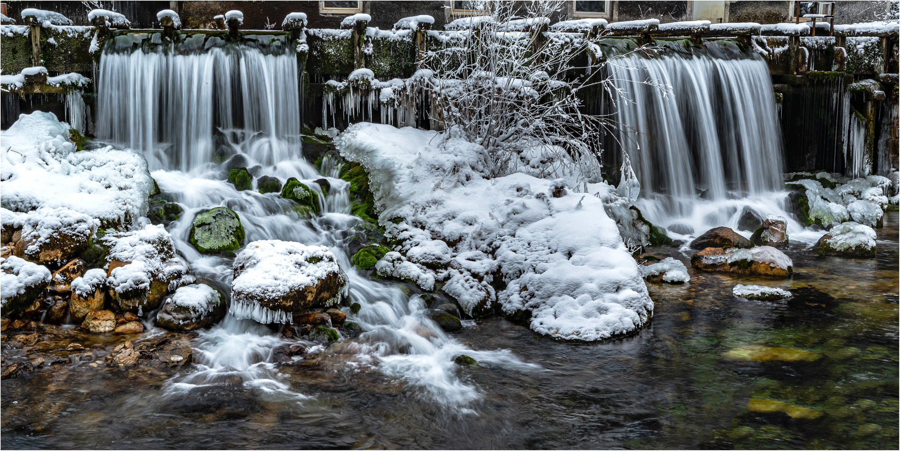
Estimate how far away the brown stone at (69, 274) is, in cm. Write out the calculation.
Edges: (79, 258), (55, 291)
Actual size ≈ 35.6 cm
Apparent size = √((79 - 55)² + (291 - 258)²) = 41 px
Focal length ≈ 660 px
Distance from the camera = focal length × actual size / apparent size = 660 × 35.6 / 41 = 573.1 cm
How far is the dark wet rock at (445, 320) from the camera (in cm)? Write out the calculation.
Edges: (429, 313), (460, 329)
Actual size ≈ 30.9 cm
Apparent size = √((460 - 429)² + (329 - 313)²) = 35 px
Distance from the camera = focal length × actual size / apparent size = 660 × 30.9 / 35 = 582.7 cm
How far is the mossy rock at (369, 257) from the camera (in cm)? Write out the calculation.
Edges: (356, 267), (381, 244)
Actual size ≈ 34.5 cm
Apparent size = √((381 - 356)² + (267 - 244)²) = 34 px
Distance from the camera = focal length × actual size / apparent size = 660 × 34.5 / 34 = 669.7 cm
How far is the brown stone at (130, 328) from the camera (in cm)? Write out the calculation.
Edges: (113, 331), (144, 328)
Actual size ≈ 25.4 cm
Apparent size = √((144 - 113)² + (331 - 328)²) = 31 px
Distance from the camera = focal length × actual size / apparent size = 660 × 25.4 / 31 = 540.8 cm
